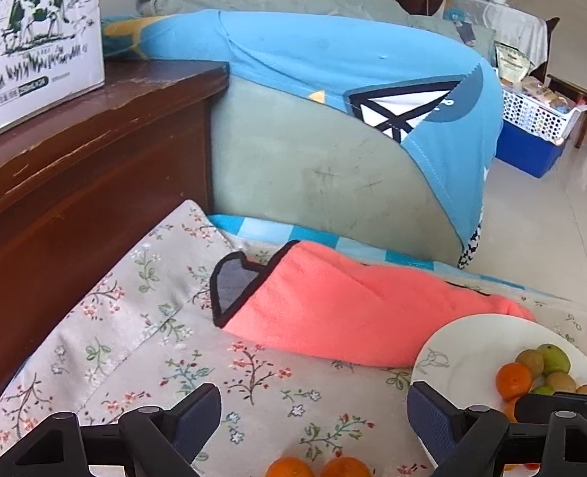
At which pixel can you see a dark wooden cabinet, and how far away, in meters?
(24, 193), 0.218 meters

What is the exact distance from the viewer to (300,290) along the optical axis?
0.33 m

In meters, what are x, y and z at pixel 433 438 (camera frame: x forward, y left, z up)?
(0.105, -0.043, -0.060)

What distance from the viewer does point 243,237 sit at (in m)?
0.45

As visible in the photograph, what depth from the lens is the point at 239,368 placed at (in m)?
0.29

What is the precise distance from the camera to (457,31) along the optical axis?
5.112 feet

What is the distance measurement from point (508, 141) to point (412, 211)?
4.847ft

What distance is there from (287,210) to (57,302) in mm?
287

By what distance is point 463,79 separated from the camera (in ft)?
1.08

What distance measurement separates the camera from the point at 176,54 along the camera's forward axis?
1.423 ft

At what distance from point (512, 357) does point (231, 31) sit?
436mm

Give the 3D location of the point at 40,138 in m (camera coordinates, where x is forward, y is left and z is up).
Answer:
(0.226, 0.172, 0.074)

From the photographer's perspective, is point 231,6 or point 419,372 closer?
point 419,372

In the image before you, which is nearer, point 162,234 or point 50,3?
point 50,3

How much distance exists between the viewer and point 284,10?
2.788 ft

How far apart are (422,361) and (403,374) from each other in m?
0.02

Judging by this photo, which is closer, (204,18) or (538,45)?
(204,18)

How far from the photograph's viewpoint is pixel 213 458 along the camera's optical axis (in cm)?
22.6
